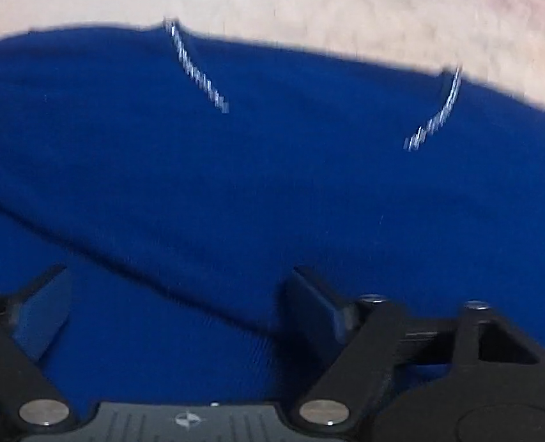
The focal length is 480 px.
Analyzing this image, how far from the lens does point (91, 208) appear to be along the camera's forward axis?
0.17m

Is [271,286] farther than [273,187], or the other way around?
[273,187]

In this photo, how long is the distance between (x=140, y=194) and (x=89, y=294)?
0.05m

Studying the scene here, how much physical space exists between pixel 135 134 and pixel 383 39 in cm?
19.9

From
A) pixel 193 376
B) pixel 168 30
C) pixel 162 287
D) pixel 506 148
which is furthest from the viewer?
pixel 168 30

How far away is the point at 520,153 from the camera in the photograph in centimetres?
22.7

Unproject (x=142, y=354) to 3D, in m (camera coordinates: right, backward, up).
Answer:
(-0.038, -0.138, -0.042)

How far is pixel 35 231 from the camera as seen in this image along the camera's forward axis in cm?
16.4

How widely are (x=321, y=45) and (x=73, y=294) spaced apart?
229 mm

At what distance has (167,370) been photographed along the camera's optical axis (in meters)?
0.14

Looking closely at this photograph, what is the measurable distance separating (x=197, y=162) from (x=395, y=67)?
0.15m

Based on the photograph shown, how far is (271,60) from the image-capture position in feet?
0.90

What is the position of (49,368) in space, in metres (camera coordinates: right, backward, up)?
(-0.066, -0.130, -0.047)

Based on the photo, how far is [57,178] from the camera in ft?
0.60

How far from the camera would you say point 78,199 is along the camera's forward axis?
0.582ft

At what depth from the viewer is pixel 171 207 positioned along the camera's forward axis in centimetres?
18.1

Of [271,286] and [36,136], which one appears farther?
[36,136]

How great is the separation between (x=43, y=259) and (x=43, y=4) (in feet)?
0.94

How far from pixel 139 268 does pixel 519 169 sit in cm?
18.7

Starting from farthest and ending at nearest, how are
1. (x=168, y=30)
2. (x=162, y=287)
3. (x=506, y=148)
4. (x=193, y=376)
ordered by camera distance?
(x=168, y=30), (x=506, y=148), (x=162, y=287), (x=193, y=376)

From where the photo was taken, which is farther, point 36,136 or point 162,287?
point 36,136

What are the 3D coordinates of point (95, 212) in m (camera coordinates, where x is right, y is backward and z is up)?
(-0.067, -0.173, 0.002)

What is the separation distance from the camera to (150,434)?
0.06 metres
